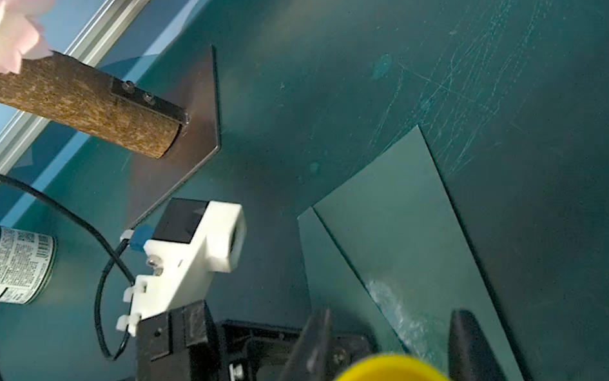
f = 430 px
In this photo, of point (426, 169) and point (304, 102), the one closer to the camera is point (426, 169).
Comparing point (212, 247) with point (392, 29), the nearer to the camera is point (212, 247).
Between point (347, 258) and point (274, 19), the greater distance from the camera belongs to point (274, 19).
